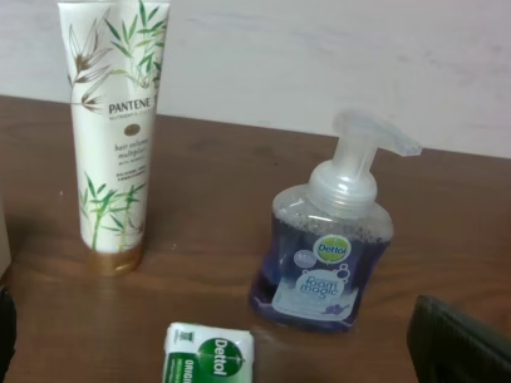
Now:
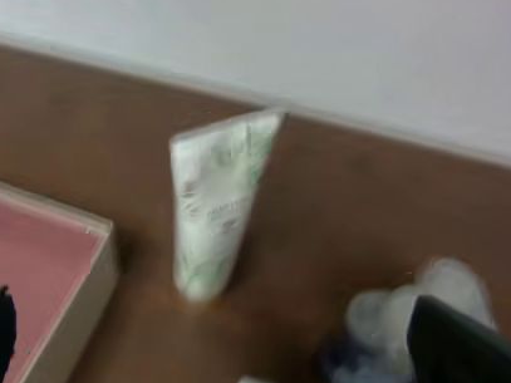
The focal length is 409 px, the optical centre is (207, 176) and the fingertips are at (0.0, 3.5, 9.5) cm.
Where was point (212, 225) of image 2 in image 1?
[114, 127]
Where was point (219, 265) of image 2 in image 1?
[129, 198]
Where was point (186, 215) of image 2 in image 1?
[83, 110]
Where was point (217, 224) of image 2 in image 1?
[120, 126]
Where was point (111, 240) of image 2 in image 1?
out of view
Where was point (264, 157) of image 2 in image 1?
[159, 45]
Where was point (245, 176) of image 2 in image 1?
[143, 67]
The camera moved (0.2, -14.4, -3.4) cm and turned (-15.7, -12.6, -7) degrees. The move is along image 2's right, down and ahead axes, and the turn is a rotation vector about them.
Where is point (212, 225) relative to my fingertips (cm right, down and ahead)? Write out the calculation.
Same point in image 1: (114, 127)
Lens distortion: small
Corrected for the turn = (114, 127) rotated by (15.7, 12.6, 7) degrees = (216, 3)
Shift in y = 3 - 225 = -222 px
Pixels from centre = 3 - 176 = -173 px
Depth = (focal length * move down - pixels from centre * move ahead) / shift = (409 * (-14.4) - (-173) * (-3.4)) / (-222) = (-5889.6 - 588.2) / (-222) = -6477.8 / (-222) = 29.2 cm
Right of the camera = (x - centre x) * depth / focal length = (212 - 207) * 29.2 / 409 = 0.4 cm
Down from the camera = (y - centre y) * depth / focal length = (225 - 176) * 29.2 / 409 = 3.5 cm
From the fingertips = (right, down, depth) - fingertips = (0.4, 3.5, 29.2) - (0.0, 3.5, 9.5) = (0.4, 0.0, 19.7) cm
Is that point where the fingertips would close? no
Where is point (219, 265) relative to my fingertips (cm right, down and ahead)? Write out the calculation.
Same point in image 1: (129, 198)
Lens distortion: small
Corrected for the turn = (129, 198) rotated by (15.7, 12.6, 7) degrees = (224, 81)
Shift in y = 81 - 265 = -184 px
Pixels from centre = 81 - 176 = -95 px
Depth = (focal length * move down - pixels from centre * move ahead) / shift = (409 * (-14.4) - (-95) * (-3.4)) / (-184) = (-5889.6 - 323) / (-184) = -6212.6 / (-184) = 33.8 cm
Right of the camera = (x - centre x) * depth / focal length = (219 - 207) * 33.8 / 409 = 1.0 cm
Down from the camera = (y - centre y) * depth / focal length = (265 - 176) * 33.8 / 409 = 7.4 cm
From the fingertips = (right, down, depth) - fingertips = (1.0, 7.4, 33.8) - (0.0, 3.5, 9.5) = (1.0, 3.9, 24.3) cm
Is that point where the fingertips would close? no
